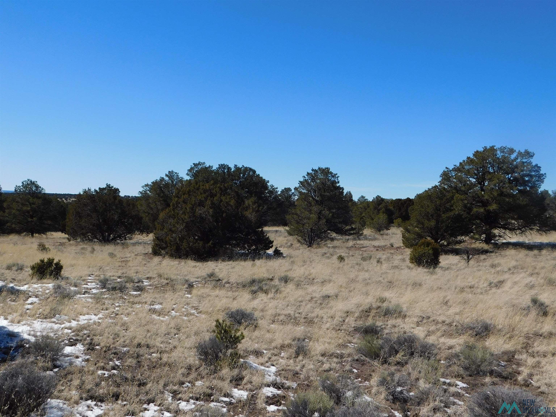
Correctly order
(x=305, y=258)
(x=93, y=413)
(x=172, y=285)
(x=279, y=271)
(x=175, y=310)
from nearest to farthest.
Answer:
(x=93, y=413), (x=175, y=310), (x=172, y=285), (x=279, y=271), (x=305, y=258)

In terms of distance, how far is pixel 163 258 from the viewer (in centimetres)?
2072

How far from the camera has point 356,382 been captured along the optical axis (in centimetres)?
555

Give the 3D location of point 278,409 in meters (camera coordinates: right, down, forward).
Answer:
(0.01, 2.88, 4.64)

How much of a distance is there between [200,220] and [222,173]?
15155mm

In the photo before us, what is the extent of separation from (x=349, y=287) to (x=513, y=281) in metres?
7.11

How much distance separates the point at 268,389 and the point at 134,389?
6.63 ft

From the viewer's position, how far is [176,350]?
245 inches

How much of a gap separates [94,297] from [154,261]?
9.71 meters

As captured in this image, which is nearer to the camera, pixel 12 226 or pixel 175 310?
pixel 175 310

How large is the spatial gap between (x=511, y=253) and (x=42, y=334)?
87.9ft

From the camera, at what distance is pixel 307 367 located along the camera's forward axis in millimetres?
5969

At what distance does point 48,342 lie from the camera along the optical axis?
550cm

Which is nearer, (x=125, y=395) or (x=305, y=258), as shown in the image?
(x=125, y=395)

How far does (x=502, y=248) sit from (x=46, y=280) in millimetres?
29576

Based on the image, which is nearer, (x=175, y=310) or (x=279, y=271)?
(x=175, y=310)

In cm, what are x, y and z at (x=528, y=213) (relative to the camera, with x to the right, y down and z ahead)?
(2001, 43, 2584)

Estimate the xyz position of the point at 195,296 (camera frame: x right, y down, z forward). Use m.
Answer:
(-2.79, 2.97, 10.95)

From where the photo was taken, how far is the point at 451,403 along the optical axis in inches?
190

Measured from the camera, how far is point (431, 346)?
6738 mm

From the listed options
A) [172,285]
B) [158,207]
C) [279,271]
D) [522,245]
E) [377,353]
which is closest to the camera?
[377,353]

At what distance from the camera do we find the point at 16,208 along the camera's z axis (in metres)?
33.8

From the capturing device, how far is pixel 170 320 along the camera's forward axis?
26.3 feet
